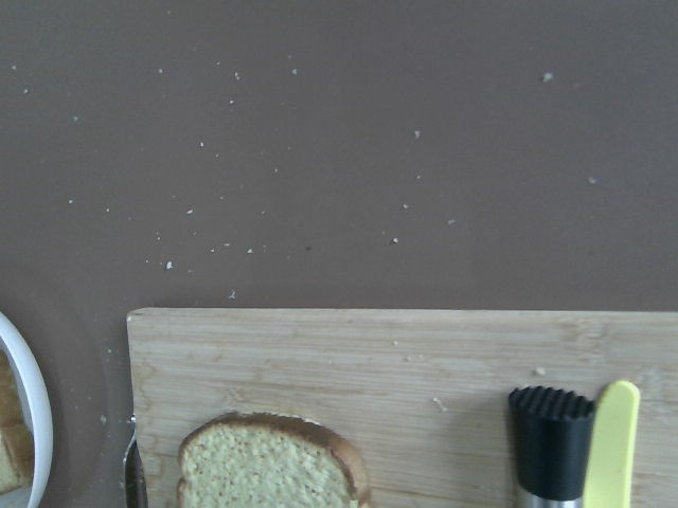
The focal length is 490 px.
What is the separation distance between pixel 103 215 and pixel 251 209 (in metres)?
0.111

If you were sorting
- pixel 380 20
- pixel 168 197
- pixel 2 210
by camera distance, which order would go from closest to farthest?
1. pixel 380 20
2. pixel 168 197
3. pixel 2 210

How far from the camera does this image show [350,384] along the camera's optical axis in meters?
0.245

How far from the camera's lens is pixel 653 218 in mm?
210

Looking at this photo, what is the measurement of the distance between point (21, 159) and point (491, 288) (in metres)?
0.327

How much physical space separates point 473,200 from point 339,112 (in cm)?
8.4

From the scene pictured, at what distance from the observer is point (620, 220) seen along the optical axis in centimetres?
21.5

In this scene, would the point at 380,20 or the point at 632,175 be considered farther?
the point at 380,20

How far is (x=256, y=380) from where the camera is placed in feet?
0.866

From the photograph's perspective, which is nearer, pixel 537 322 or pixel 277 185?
pixel 537 322

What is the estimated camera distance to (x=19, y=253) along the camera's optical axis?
1.147 feet

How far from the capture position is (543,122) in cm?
22.3

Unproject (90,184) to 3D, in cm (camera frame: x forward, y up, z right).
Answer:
(32.2, 4.5, -16.4)

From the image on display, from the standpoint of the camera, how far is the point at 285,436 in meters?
0.240

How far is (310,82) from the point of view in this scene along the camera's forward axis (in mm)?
263

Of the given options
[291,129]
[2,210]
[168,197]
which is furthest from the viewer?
[2,210]

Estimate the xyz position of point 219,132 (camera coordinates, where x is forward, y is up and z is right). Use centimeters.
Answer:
(28.5, 7.0, -7.0)

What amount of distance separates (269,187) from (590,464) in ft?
0.666

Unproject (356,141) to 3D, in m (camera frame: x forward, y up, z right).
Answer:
(0.256, 0.058, 0.008)

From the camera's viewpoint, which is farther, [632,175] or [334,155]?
[334,155]

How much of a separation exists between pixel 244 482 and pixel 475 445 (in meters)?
0.117

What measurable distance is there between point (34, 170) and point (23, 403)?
0.555ft

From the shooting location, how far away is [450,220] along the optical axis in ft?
0.790
